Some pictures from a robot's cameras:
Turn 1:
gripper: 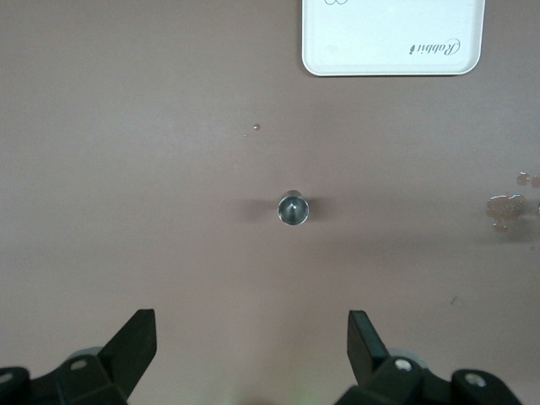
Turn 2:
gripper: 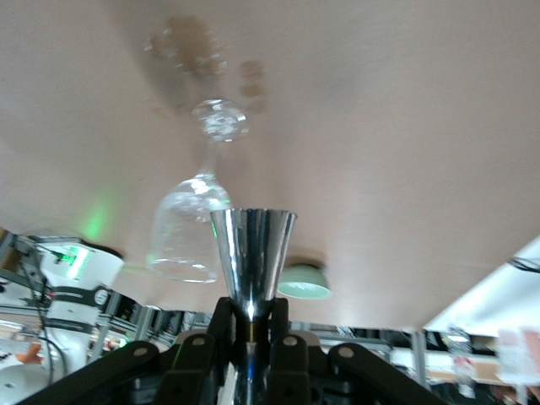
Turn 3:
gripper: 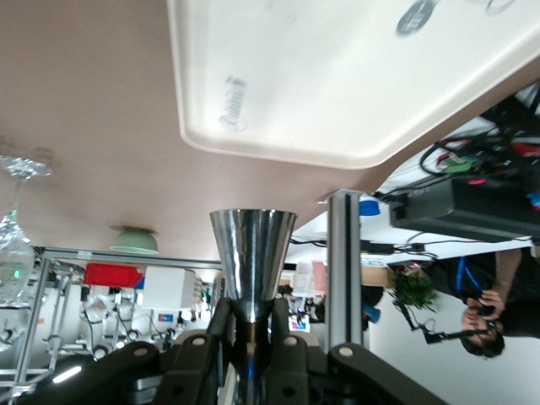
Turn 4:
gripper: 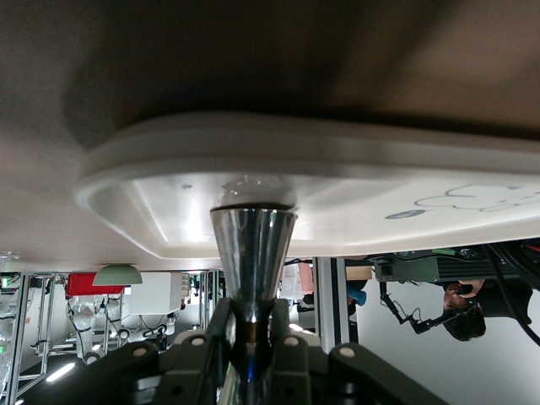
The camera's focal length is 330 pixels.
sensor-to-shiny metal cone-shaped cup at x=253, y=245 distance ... 5.3 inches
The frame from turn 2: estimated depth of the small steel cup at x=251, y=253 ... 5.3 inches
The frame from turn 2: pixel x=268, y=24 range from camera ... 11.5 inches
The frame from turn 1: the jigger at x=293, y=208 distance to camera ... 20.1 inches
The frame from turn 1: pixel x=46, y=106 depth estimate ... 23.9 inches
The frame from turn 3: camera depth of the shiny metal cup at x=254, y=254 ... 5.3 inches
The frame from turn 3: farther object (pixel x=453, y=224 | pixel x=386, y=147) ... Pixel x=453, y=224
